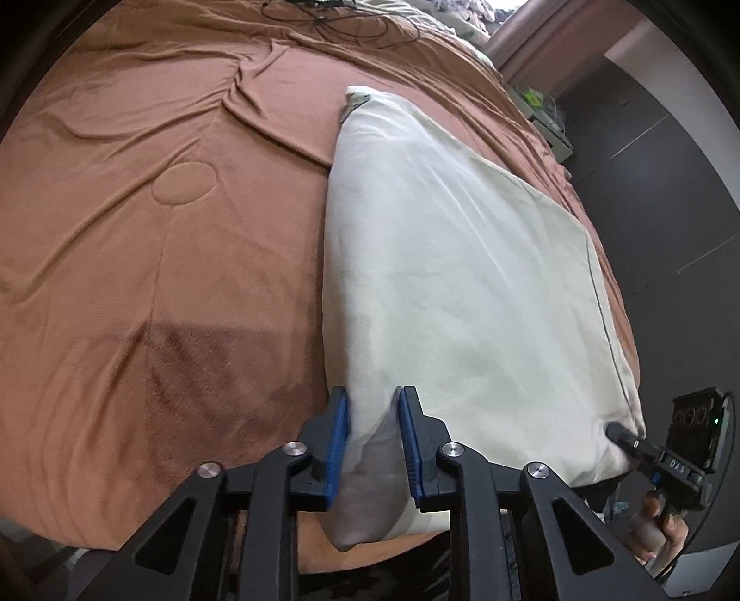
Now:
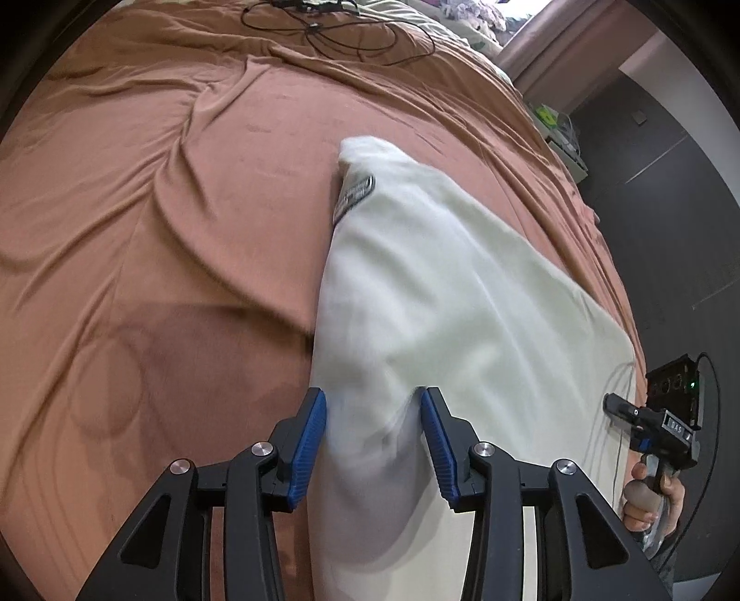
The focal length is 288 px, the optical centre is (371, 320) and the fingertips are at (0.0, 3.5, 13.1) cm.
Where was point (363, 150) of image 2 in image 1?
[361, 92]
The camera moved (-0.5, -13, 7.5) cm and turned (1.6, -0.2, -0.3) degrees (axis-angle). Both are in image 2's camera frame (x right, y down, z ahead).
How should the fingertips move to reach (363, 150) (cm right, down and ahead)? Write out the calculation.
Match in image 1: (361, 92)
Lens distortion: too large to triangulate
Depth: about 18.4 cm
Right of the camera: about -0.6 cm
Down from the camera: about -12.4 cm
From the fingertips = (right, down, depth) - fingertips = (-0.6, -12.4, 18.4) - (0.0, 3.5, 13.1) = (-0.6, -15.9, 5.3) cm
Between the fingers? no
